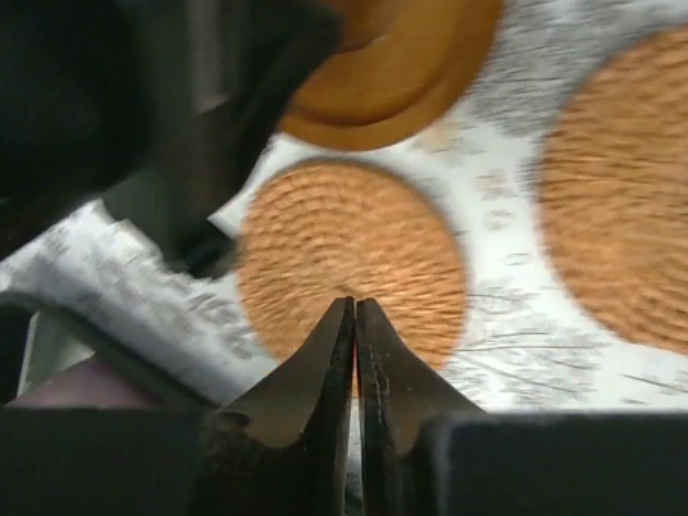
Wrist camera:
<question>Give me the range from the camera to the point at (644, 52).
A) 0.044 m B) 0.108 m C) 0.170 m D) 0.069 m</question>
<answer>C</answer>
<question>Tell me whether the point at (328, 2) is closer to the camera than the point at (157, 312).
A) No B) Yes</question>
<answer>B</answer>
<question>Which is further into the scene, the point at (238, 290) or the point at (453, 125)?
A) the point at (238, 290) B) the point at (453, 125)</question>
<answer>A</answer>
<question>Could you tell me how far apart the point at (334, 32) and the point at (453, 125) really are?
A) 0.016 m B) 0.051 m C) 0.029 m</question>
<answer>B</answer>
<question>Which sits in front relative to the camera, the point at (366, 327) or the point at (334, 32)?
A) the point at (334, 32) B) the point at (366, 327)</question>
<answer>B</answer>
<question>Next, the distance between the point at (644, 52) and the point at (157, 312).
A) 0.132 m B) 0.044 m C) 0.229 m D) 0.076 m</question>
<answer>C</answer>
